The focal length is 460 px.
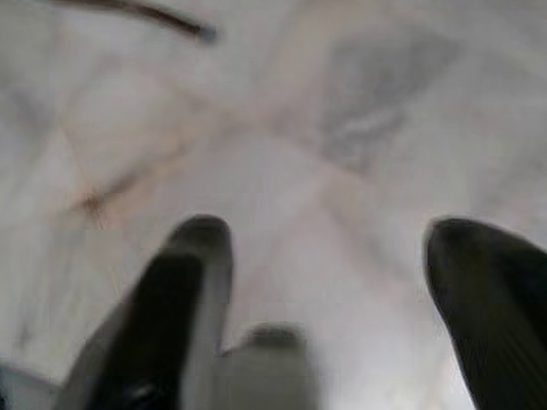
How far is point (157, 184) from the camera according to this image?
0.705 m

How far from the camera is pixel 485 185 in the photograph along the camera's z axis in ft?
2.083

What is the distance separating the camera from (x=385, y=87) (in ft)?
2.270

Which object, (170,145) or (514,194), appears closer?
(514,194)

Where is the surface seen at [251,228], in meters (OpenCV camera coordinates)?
(-0.031, 0.034, 0.659)

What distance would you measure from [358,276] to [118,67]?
0.517m

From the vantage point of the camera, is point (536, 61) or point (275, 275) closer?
point (275, 275)

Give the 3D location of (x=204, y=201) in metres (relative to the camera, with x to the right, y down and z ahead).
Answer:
(-0.101, -0.005, 0.682)

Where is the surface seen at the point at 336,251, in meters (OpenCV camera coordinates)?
(0.086, 0.064, 0.636)

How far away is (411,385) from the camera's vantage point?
1.913 feet

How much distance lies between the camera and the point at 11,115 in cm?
78.2

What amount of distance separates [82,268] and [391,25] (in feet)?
1.987

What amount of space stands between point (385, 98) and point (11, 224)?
2.037 ft

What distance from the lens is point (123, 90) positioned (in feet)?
2.498

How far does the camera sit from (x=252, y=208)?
667 millimetres

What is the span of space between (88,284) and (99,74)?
35.0 centimetres

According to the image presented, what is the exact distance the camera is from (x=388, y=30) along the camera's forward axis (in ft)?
2.394

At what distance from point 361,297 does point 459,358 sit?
1.790ft

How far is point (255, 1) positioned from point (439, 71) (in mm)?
321

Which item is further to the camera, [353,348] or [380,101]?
[380,101]

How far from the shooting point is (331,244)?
63.9 centimetres
